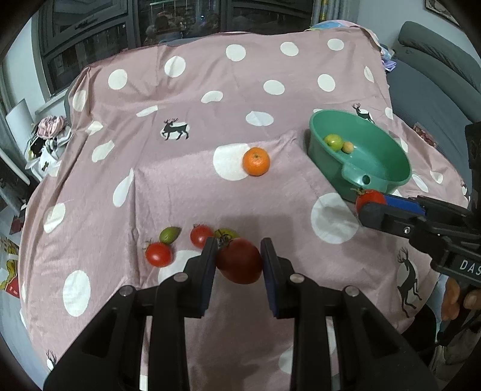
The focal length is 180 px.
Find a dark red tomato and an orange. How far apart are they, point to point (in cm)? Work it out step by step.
Dark red tomato: pixel (239, 261), depth ~ 10.2 cm
Orange: pixel (256, 160), depth ~ 27.6 cm
Offset in the image plane ~ 9.4 cm
Depth offset = 27.6 - 10.2 = 17.4 cm
Straight-line distance = sqrt(offset in the image plane**2 + depth offset**2) = sqrt(9.4**2 + 17.4**2) = 19.8 cm
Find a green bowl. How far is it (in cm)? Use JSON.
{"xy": [378, 164], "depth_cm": 31.4}
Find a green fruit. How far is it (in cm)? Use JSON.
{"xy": [333, 140], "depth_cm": 32.1}
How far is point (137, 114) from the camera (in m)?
0.442
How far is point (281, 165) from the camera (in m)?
0.297
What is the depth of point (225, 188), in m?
0.281
